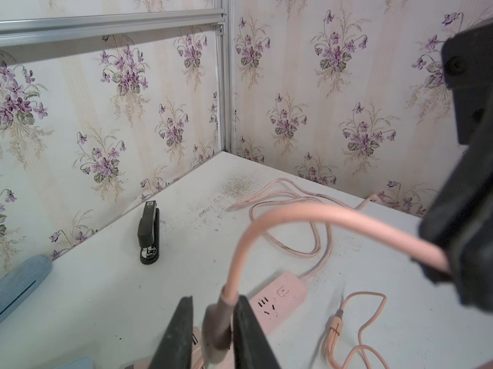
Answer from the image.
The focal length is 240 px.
Q: If a sensor reports each object's distance from the lens in meters, which reading would be higher, the stapler or the plug?
A: The stapler
Q: If a lamp at the camera lit two equally pale objects, which would get less light, the stapler or the plug?
A: The stapler
Q: If a curtain were drawn across the photo starting from the right edge, would the stapler be hidden before the centre is?
A: No
Q: Which way should the stapler slide to get closer to the centre of the photo, left or right?
A: Right
